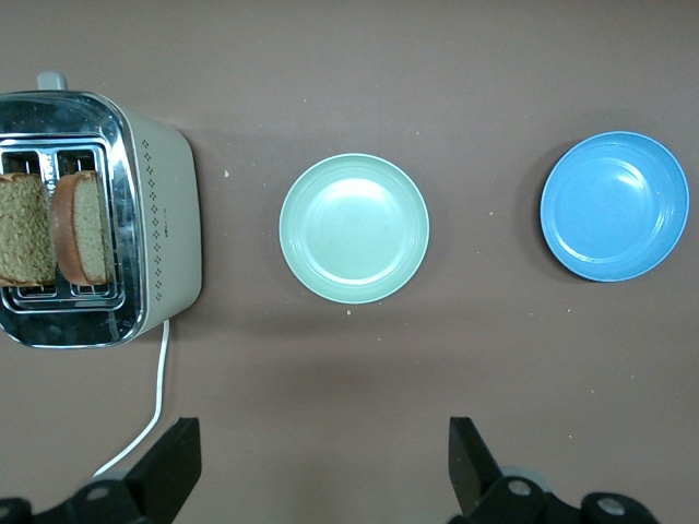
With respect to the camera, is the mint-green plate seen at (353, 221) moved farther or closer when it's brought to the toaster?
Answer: closer
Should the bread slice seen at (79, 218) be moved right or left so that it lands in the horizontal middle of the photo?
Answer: right
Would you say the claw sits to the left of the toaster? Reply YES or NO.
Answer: NO
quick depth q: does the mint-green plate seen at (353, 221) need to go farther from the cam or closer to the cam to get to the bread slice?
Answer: closer
